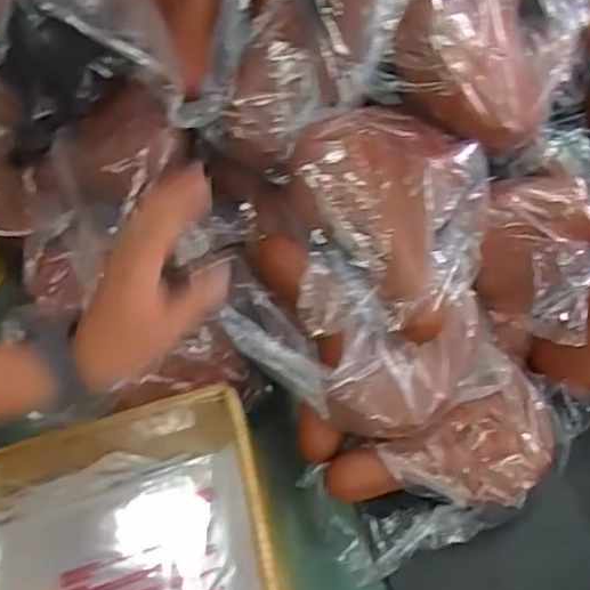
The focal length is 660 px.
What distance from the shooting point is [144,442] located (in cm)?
69.9

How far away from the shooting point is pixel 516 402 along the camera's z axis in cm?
69.1

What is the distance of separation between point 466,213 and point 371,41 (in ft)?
0.635

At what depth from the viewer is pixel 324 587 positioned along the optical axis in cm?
74.4

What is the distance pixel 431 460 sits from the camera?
26.41 inches

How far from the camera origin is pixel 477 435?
67.1 cm

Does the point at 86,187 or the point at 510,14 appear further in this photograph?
the point at 86,187

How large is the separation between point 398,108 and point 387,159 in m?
0.063

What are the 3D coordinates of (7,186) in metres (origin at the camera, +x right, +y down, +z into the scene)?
(-0.365, -0.143, 0.938)

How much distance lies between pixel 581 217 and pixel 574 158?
9.5 centimetres

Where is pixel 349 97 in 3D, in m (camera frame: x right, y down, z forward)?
(0.060, -0.199, 0.664)

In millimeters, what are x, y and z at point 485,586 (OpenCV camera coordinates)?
(214, 320, 715)

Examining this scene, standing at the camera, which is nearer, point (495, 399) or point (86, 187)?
point (495, 399)

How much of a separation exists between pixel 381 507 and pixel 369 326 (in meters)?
0.258

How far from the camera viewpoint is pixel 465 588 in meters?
0.720

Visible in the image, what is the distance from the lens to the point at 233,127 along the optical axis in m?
0.710

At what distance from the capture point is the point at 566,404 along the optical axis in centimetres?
69.7

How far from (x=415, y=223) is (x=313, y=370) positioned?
170 millimetres

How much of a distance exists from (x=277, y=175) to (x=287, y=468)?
33.6 cm

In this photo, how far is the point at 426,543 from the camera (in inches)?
28.37
